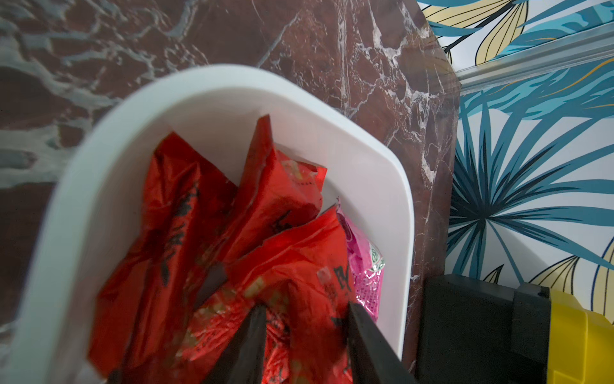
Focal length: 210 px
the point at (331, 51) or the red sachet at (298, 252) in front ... The red sachet at (298, 252).
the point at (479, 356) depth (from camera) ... 26.9 cm.
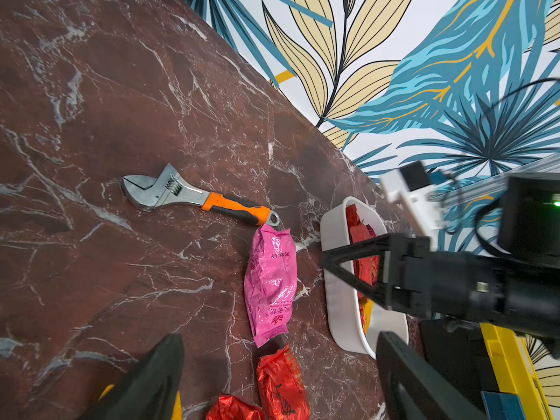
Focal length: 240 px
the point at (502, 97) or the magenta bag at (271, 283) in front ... The magenta bag at (271, 283).
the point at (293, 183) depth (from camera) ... 43.1 cm.
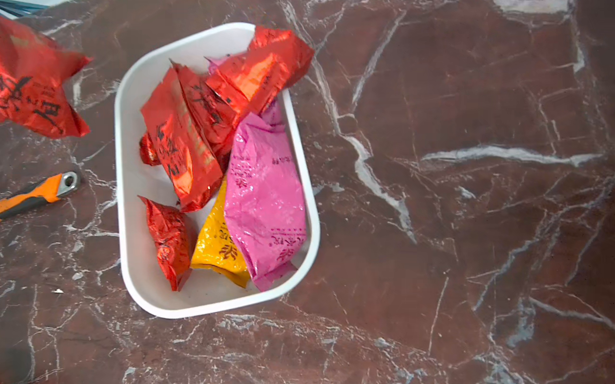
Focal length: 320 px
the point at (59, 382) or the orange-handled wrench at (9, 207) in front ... The point at (59, 382).
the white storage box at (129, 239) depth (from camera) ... 24.6 cm.
